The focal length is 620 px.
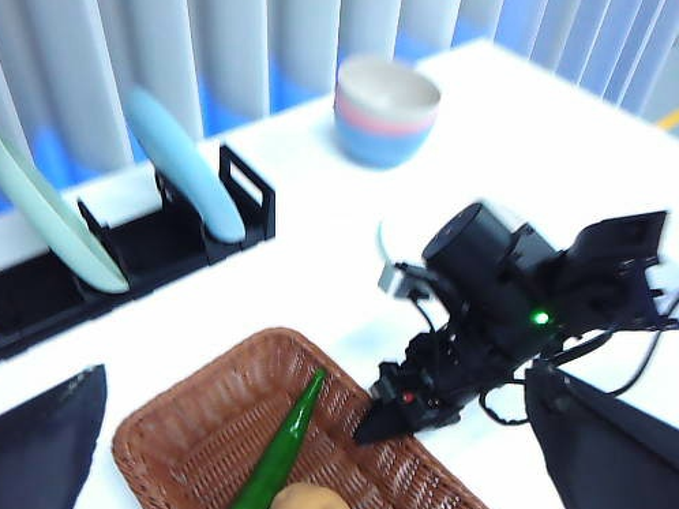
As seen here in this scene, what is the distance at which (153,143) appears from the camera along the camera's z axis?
24.16 inches

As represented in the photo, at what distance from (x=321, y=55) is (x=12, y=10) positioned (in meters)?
0.44

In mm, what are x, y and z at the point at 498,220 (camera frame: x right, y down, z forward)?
(112, -24, 442)

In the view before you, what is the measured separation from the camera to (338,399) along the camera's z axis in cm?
57.0

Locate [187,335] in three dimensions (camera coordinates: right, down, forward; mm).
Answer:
(-165, 88, 667)

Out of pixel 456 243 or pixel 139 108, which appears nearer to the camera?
pixel 456 243

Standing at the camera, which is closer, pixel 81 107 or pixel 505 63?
pixel 81 107

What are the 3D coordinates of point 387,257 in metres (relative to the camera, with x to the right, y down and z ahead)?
(0.060, 0.003, 0.772)

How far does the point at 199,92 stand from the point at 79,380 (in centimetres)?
84.5

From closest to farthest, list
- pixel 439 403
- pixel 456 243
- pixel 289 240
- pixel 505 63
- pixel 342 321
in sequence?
pixel 456 243, pixel 439 403, pixel 342 321, pixel 289 240, pixel 505 63

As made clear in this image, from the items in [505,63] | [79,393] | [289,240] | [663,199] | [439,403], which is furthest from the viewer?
[505,63]

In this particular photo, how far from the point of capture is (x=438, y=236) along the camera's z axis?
0.47 meters

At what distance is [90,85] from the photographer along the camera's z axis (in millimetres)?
763

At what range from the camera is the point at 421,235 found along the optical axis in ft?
2.64

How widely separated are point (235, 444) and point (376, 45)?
2.273 ft

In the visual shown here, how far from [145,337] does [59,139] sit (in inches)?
13.09

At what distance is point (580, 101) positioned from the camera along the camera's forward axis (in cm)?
107.6

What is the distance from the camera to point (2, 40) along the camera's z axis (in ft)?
2.27

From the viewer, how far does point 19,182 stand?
0.54m

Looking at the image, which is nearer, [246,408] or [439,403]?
[439,403]

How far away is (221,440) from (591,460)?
514mm

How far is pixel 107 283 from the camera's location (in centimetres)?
64.1

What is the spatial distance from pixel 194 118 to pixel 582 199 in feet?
1.86
